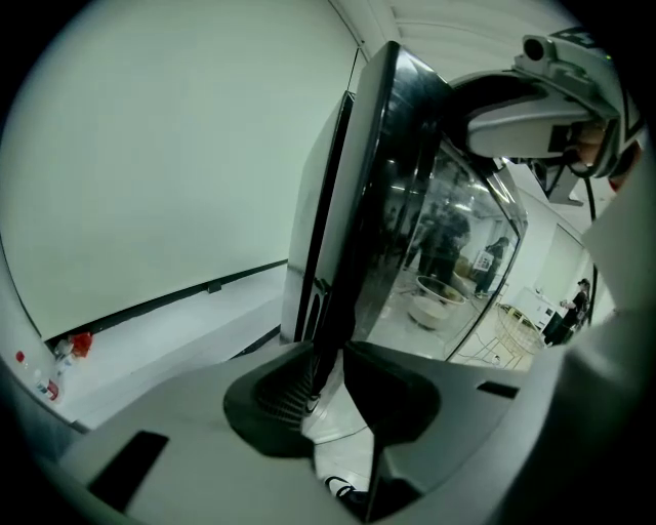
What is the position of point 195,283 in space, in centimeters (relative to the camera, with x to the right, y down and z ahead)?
(-62.1, 8.9, 60.5)

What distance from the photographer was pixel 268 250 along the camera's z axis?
3.065ft

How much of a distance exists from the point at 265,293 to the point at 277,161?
0.755m

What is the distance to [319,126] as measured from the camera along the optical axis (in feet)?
2.689

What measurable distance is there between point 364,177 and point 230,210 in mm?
747

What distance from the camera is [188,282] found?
574mm

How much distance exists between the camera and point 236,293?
80.9 centimetres

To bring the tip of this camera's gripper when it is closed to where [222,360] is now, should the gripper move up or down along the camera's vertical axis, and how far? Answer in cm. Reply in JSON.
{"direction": "down", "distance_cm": 47.0}

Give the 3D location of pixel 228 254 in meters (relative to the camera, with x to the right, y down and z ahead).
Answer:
(-0.497, -0.051, 0.709)

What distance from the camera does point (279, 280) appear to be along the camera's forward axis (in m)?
1.027

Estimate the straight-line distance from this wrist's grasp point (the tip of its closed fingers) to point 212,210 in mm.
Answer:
732

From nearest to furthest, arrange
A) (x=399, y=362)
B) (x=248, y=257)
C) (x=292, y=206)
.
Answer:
(x=399, y=362)
(x=248, y=257)
(x=292, y=206)

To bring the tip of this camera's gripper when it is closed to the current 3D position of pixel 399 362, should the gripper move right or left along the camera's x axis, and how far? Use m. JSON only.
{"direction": "right", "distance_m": 0.027}

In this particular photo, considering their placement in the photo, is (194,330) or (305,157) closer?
(194,330)

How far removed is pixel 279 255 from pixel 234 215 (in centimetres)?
43.8

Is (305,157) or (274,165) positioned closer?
(274,165)

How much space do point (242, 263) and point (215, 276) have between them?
0.531 ft

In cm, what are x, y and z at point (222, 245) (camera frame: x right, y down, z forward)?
(-50.0, -9.3, 66.7)

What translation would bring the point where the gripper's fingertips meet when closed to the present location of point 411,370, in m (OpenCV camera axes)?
(0.028, -0.008, -0.056)

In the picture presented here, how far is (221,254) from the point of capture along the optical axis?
679mm

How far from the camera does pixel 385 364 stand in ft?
0.210

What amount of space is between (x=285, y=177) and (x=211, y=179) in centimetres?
42.2

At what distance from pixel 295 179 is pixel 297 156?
14.5cm

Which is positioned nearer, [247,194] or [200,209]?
[200,209]

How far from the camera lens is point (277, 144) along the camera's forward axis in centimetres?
67.3

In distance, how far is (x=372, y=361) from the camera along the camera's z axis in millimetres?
71

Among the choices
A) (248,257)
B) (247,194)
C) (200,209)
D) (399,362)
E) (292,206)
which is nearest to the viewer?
(399,362)
